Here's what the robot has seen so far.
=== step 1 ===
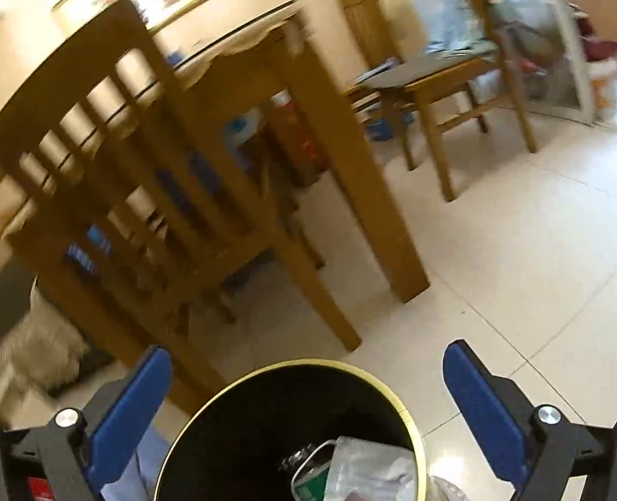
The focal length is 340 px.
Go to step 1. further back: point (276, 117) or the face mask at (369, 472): point (276, 117)
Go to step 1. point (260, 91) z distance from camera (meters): 0.571
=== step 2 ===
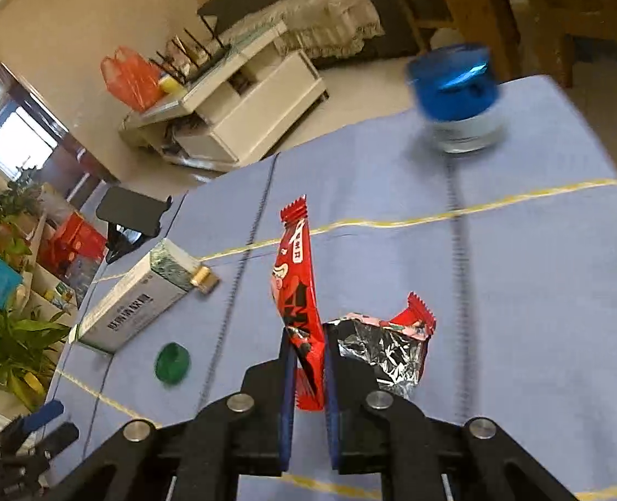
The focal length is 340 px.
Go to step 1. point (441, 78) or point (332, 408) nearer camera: point (332, 408)
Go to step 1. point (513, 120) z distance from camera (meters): 1.290
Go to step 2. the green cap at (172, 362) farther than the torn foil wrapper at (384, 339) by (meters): 0.121
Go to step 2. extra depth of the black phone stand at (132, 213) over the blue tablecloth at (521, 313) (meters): 0.276
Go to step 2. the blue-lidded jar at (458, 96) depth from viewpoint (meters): 0.176
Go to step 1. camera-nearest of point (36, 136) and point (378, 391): point (378, 391)
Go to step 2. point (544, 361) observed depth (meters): 0.118
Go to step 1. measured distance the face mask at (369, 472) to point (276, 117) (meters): 1.777
